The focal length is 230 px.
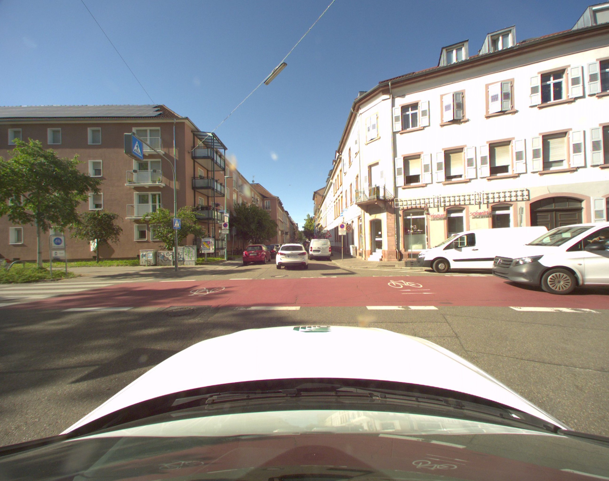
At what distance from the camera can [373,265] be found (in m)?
13.7

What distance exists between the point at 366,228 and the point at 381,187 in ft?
10.5

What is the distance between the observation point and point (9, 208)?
1115 cm

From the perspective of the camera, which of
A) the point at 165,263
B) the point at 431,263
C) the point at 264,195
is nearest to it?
the point at 431,263

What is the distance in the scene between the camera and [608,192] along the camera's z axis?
38.8 feet

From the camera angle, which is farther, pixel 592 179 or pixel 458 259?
pixel 592 179

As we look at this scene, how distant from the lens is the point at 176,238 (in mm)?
16752

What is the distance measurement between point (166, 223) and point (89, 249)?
899 centimetres

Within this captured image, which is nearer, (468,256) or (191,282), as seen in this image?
(191,282)

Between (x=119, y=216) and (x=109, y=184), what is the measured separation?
2.83 meters

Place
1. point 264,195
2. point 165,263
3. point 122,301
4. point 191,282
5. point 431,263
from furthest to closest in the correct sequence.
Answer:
point 264,195
point 165,263
point 431,263
point 191,282
point 122,301

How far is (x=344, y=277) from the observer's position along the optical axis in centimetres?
916

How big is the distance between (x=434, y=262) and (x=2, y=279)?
64.5 ft

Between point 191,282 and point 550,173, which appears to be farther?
point 550,173

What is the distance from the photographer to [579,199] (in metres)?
12.4

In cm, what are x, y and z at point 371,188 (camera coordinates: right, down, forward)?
(471, -379, 1714)

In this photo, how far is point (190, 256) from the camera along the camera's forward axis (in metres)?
16.0

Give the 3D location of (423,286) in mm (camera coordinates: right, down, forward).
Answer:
(3500, 1422, 6985)

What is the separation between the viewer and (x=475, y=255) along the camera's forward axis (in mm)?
9597

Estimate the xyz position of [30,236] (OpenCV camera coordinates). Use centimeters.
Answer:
(-2381, -22, 1948)

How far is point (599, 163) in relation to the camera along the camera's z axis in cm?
1191

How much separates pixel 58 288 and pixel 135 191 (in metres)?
13.7

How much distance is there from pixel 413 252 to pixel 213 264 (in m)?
14.1
